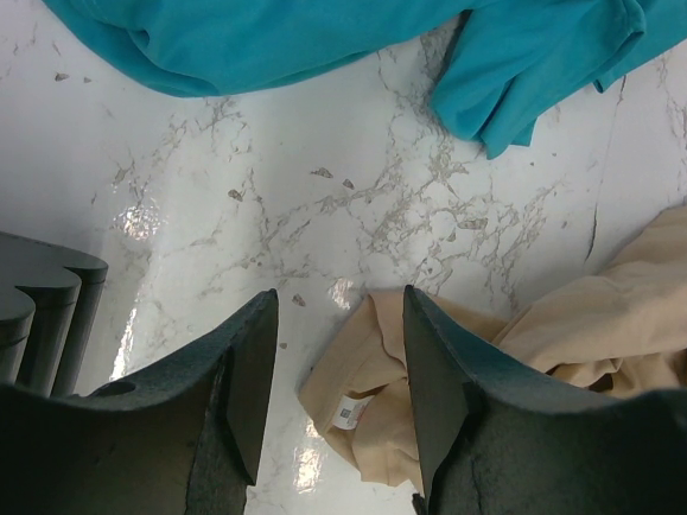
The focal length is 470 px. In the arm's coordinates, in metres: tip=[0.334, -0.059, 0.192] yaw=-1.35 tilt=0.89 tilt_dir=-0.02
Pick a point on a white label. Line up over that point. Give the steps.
White label: pixel (351, 408)
Going straight down, the gripper lands at: (270, 263)
Offset right in the picture: about 0.050 m
Offset up in the picture: about -0.098 m
Picture right, in the arm's axes = (cos(yaw), sin(yaw)) = (cos(-1.35), sin(-1.35)) = (0.219, -0.976)
Picture up, in the arm's axes = (-sin(yaw), cos(yaw)) = (0.976, 0.219)
Move = offset right * picture right + offset up * picture up = 0.050 * (0.219, -0.976) + (-0.098) * (0.976, 0.219) = (-0.085, -0.070) m
Goal = tip + move = (0.334, -0.059) + (-0.085, -0.070) = (0.249, -0.129) m
Length of the move = sqrt((-0.085)^2 + (-0.070)^2) = 0.110 m
Already lined up (within 0.02 m)? 0.110 >= 0.02, so no
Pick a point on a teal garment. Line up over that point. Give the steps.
Teal garment: pixel (192, 25)
Going straight down, the gripper lands at: (270, 263)
Offset right in the picture: about -0.048 m
Offset up in the picture: about 0.138 m
Picture right, in the arm's axes = (cos(yaw), sin(yaw)) = (cos(-1.35), sin(-1.35)) = (0.219, -0.976)
Picture up, in the arm's axes = (-sin(yaw), cos(yaw)) = (0.976, 0.219)
Move = offset right * picture right + offset up * picture up = -0.048 * (0.219, -0.976) + 0.138 * (0.976, 0.219) = (0.124, 0.077) m
Goal = tip + move = (0.334, -0.059) + (0.124, 0.077) = (0.458, 0.018) m
Length of the move = sqrt(0.124^2 + 0.077^2) = 0.146 m
Already lined up (within 0.02 m)? 0.146 >= 0.02, so no
